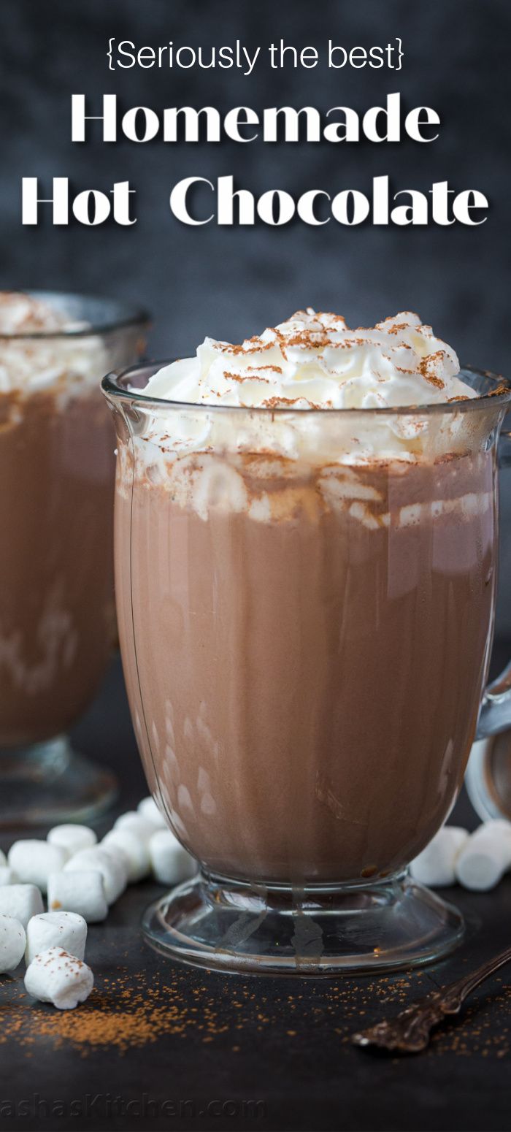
the mug footed base at <303, 926> depth (from camera) ... 21 in
the mini marshmallow at <59, 978> depth (from camera) ... 20 in
pixel <239, 850> depth (from camera) ... 21 in
the whipped cream swirl at <317, 368> depth (from camera) ... 20 in
